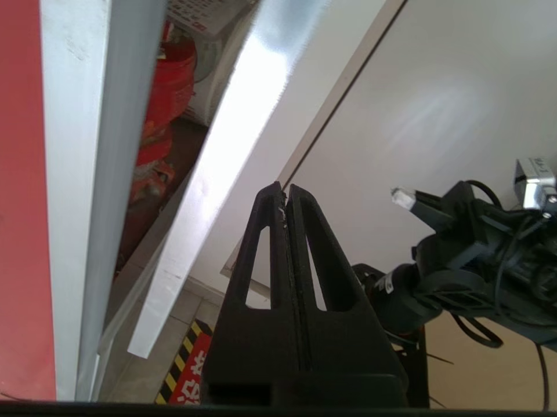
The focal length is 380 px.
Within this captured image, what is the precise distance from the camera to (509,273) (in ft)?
1.40

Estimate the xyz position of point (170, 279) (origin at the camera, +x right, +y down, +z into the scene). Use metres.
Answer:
(-0.079, 0.052, 0.270)

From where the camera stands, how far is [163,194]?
0.49 metres

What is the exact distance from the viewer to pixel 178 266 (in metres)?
0.26

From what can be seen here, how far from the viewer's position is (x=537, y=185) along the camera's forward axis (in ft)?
1.22

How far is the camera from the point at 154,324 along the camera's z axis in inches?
12.74

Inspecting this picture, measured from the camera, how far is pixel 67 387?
0.35 meters

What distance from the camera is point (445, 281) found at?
17.60 inches

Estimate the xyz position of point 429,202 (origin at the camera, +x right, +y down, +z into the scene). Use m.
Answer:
(0.162, -0.006, 0.423)

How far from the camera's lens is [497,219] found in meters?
0.41

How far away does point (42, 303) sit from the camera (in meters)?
0.24

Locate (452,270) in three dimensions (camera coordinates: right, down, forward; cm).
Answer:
(19.0, 6.8, 43.0)
